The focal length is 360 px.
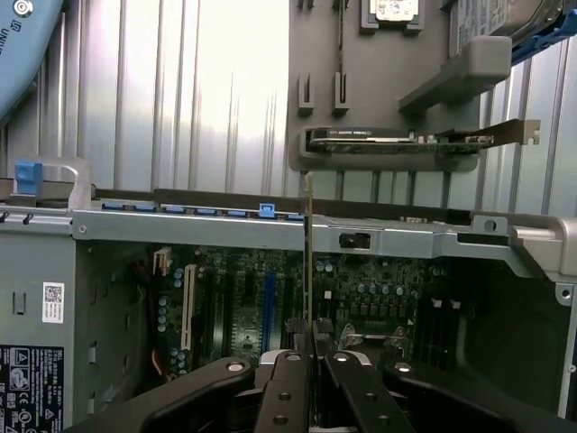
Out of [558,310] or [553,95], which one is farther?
[553,95]

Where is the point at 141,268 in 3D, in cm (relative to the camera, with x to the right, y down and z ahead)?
(-12.3, 4.0, 29.9)

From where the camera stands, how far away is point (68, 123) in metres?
0.37

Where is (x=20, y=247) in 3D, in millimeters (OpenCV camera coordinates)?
(-163, 16, 215)

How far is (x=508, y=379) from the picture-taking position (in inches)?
11.87

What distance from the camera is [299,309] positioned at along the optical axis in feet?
1.22

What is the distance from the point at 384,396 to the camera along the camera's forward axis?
0.08 metres

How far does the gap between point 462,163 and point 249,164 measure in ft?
0.77

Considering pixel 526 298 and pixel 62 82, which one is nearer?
pixel 526 298

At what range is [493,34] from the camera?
29.4 cm

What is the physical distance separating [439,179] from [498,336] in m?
0.17

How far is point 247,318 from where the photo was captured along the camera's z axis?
1.225 feet

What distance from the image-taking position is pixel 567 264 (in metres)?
0.23

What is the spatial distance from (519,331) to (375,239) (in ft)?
0.57

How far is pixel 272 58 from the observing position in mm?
374

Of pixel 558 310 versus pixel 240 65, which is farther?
pixel 240 65

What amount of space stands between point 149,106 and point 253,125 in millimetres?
111
